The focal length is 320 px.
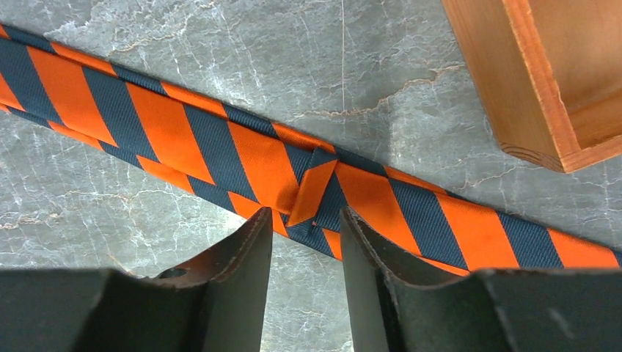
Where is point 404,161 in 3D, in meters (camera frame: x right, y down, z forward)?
(0.049, -0.008, 0.162)

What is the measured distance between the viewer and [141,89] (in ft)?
0.530

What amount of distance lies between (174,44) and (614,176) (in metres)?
0.227

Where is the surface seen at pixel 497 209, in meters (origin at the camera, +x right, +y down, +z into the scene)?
(0.097, 0.017, 0.162)

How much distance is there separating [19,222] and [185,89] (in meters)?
0.147

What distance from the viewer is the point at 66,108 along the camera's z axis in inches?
6.46

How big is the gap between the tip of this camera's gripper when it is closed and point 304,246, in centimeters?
3.9

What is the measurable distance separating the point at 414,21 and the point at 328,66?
0.044 metres

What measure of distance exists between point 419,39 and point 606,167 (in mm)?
110

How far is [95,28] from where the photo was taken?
0.539 feet

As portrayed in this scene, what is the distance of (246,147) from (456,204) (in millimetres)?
109

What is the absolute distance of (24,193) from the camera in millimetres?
195

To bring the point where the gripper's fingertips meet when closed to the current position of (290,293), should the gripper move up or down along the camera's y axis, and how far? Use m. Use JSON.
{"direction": "down", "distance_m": 0.053}

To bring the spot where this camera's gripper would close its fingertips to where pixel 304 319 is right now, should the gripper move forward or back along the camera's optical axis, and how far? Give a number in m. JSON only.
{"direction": "forward", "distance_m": 0.043}

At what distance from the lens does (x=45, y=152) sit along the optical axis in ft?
0.610

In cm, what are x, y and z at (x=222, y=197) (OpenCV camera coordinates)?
(-4.7, 1.1, 17.2)

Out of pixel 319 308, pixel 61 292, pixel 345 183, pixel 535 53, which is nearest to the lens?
pixel 61 292

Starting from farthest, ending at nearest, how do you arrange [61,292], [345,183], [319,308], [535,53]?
1. [319,308]
2. [345,183]
3. [535,53]
4. [61,292]

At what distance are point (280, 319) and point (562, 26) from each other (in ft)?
0.682

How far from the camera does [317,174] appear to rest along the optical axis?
15.4cm

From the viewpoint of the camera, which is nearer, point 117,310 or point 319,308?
point 117,310

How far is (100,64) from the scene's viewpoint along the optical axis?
163 millimetres

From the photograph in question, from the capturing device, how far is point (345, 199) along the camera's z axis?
0.159m

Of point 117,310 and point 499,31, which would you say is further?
point 499,31

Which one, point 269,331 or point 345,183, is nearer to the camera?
point 345,183

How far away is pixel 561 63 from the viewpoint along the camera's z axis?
5.50 inches

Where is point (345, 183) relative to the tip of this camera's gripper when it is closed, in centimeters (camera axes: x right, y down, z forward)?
(2.0, -1.3, 0.9)
